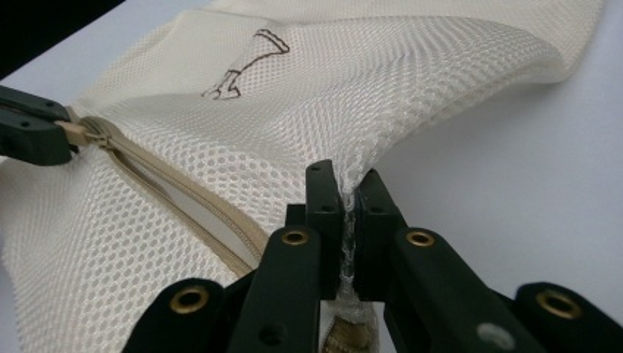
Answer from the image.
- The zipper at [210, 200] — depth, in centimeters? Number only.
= 13.5
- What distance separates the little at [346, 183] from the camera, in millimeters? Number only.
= 100
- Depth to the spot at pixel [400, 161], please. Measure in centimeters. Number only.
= 20.3
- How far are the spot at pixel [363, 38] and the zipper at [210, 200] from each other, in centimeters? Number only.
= 16.6
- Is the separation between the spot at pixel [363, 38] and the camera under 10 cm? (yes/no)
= No.
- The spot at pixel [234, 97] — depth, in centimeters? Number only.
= 26.2
